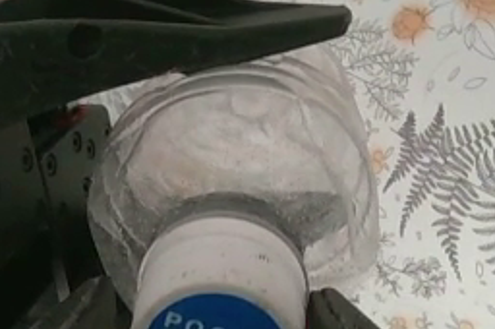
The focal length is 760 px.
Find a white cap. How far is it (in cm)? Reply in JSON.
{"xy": [223, 279], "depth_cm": 12.3}
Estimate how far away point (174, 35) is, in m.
0.184
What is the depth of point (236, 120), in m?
0.163
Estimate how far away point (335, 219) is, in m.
0.159
